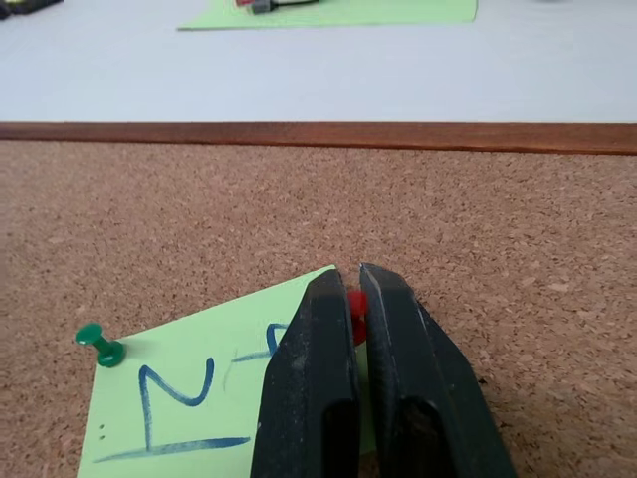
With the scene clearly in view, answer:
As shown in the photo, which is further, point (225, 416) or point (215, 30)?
point (215, 30)

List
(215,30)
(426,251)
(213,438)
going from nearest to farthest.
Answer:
(213,438), (426,251), (215,30)

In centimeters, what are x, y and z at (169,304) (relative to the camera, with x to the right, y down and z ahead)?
(-4.5, 2.0, 12.2)

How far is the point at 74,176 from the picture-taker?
19.0 centimetres

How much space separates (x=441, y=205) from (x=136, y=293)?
0.105 meters

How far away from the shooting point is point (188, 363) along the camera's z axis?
0.105m

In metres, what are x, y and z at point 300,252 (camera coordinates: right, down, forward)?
(-0.005, 0.004, 0.128)

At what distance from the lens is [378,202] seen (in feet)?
0.454

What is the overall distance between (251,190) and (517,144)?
0.103 metres

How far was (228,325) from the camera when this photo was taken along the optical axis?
0.112 meters

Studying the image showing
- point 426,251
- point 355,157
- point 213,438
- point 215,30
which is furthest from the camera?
point 215,30

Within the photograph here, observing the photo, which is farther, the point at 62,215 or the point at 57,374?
the point at 62,215

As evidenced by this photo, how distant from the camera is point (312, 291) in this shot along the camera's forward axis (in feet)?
0.282

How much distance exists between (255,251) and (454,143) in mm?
88

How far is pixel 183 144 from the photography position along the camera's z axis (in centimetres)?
19.3

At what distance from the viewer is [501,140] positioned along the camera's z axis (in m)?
0.150

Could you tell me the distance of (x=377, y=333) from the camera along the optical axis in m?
0.075

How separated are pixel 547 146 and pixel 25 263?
20.0cm

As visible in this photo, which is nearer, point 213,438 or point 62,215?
point 213,438

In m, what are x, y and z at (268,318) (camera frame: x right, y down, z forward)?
(-0.013, 0.022, 0.112)

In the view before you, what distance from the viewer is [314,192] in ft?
0.488

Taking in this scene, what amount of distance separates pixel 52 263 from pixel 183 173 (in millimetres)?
62

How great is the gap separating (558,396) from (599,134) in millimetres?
105
